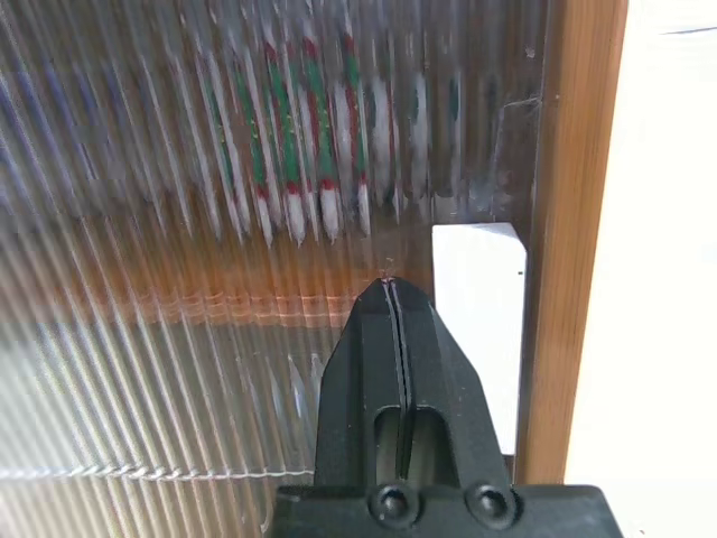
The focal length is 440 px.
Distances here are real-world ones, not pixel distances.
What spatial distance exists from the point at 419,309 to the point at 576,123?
7.5 centimetres

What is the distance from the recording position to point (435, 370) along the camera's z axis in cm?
7.5

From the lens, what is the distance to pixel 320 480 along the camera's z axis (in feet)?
0.207

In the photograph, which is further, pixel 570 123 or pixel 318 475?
pixel 570 123

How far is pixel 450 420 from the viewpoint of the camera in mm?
68

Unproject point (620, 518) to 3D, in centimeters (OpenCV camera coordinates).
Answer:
(11.9, 11.2, 19.5)

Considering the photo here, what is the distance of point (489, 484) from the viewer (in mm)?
58

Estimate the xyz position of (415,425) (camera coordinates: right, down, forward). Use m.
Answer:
(0.010, 0.026, 0.072)

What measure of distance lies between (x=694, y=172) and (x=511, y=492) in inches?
5.31

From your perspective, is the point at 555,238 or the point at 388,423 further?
the point at 555,238

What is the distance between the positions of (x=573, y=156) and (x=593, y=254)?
1.23 inches

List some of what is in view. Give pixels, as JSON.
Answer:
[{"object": "white handle", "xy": [478, 325]}, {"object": "toy", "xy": [314, 146]}]

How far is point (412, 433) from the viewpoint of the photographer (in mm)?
72

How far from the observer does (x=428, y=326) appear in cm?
8.0

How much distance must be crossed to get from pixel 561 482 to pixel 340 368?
0.365 feet

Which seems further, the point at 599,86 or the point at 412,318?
the point at 599,86

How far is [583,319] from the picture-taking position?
0.430 feet

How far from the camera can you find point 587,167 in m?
0.127
